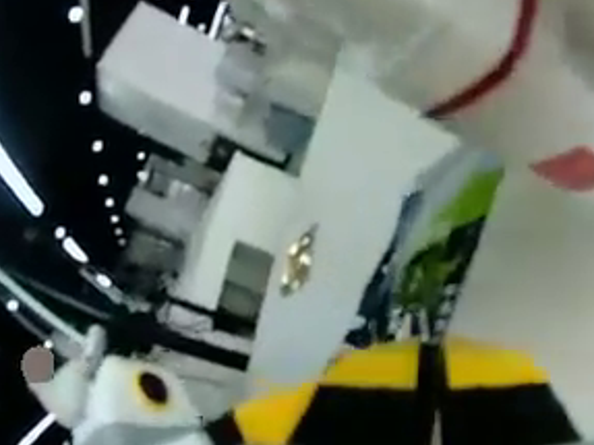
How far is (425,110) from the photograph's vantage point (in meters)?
0.07

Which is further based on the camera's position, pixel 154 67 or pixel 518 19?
pixel 154 67

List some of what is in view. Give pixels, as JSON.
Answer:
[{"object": "sachet", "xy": [435, 245]}]

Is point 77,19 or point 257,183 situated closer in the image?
point 257,183

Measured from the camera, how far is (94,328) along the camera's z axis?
0.50 metres

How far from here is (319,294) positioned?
334mm

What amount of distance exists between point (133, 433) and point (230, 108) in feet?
14.36

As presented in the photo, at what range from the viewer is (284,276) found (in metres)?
0.45

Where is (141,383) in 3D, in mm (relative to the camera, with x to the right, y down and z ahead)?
(-96, 94, 231)

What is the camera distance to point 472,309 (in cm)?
15.7

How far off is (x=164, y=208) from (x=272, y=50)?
114.97 inches

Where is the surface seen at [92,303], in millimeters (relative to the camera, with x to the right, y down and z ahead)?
(-347, 141, 656)

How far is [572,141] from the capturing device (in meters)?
0.06

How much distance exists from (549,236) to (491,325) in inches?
1.57

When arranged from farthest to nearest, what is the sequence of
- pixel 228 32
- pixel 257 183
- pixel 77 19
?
pixel 228 32
pixel 77 19
pixel 257 183

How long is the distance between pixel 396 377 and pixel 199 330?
1768mm

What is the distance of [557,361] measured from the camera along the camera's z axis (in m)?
0.11

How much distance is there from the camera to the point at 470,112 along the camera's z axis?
63mm
